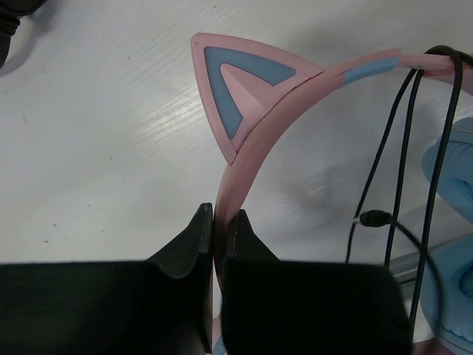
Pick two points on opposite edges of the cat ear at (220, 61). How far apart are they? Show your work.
Real size ≈ 4.2 cm
Endpoints: (194, 35), (269, 109)
Size in the image = √((269 - 194)² + (109 - 35)²) = 105 px
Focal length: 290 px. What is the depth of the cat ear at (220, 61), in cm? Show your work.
Depth = focal length · real size / size in the image = 290 · 4.2 / 105 = 11.6 cm
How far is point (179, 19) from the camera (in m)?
0.217
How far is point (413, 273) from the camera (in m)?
0.266
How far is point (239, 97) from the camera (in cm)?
11.7
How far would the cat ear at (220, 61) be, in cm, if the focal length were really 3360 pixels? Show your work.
Depth = focal length · real size / size in the image = 3360 · 4.2 / 105 = 134.4 cm
